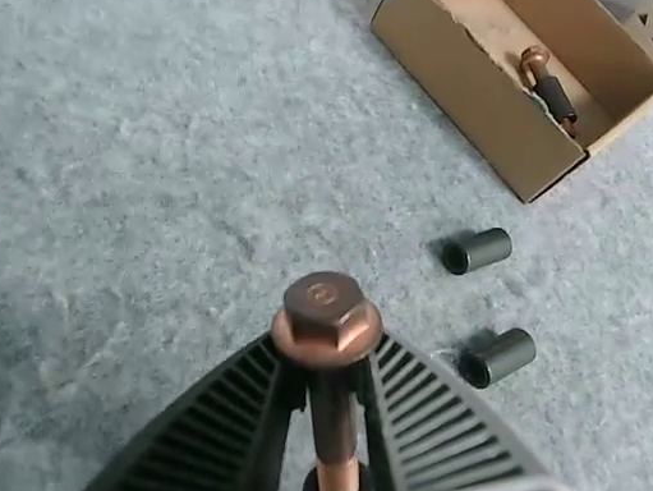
Answer this for the image: the cardboard box seen at (451, 51) closer to the camera than the copper bolt seen at (327, 320)?
nope
Please report the distance between the lens and the surface at (245, 76). Use mm.
303 mm
From the camera, how far is the surface at (349, 186)? Use mm.
294 mm
What's the distance to the surface at (65, 439) from the camera position? Use mm.
191 mm
Please estimate how far the copper bolt seen at (327, 320) lies from the cardboard box seen at (451, 51). Use mm.
260 mm
What's the camera-distance offset of the surface at (168, 95) beyond the surface at (30, 270)? Use mm.
64 mm
Estimate the camera's range to the surface at (507, 334). Use mm.
271 mm
